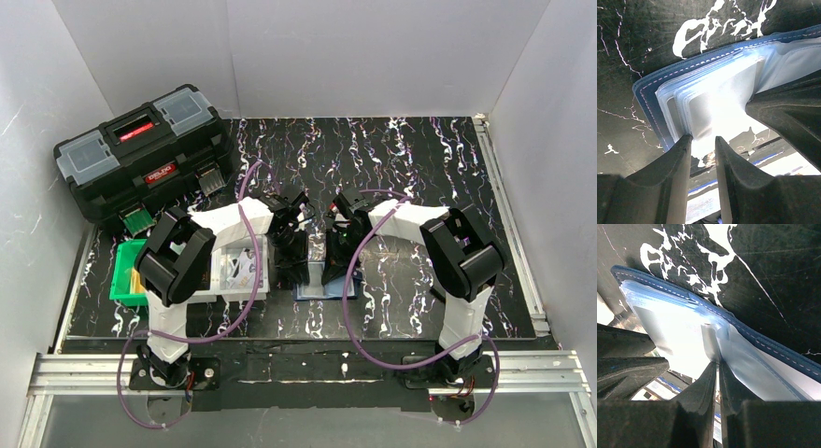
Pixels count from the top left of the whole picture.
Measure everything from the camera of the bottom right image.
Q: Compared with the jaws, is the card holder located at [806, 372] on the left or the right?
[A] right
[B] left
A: [A] right
